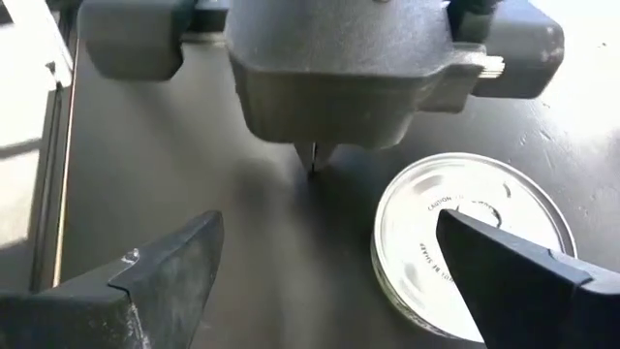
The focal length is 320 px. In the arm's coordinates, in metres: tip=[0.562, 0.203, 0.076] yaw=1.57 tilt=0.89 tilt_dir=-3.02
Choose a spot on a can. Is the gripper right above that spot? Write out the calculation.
Can: at (463, 182)
Going straight down, the gripper lands at: (348, 274)
Error right in the image: about 0.068 m
Error up in the image: about 0.047 m
Image right, in the arm's axes = (cos(yaw), sin(yaw)) = (cos(1.57), sin(1.57)) = (0.001, 1.000)
Image up, in the arm's axes = (-sin(yaw), cos(yaw)) = (-1.000, 0.001)
Move = error right * image right + error up * image up = 0.068 * (0.001, 1.000) + 0.047 * (-1.000, 0.001) = (-0.047, 0.068) m
New position = tip + move = (0.562, 0.203) + (-0.047, 0.068) = (0.515, 0.271) m
Distance to move = sqrt((-0.047)^2 + 0.068^2) = 0.083 m
Lined up (within 0.02 m)? 0.083 >= 0.02, so no
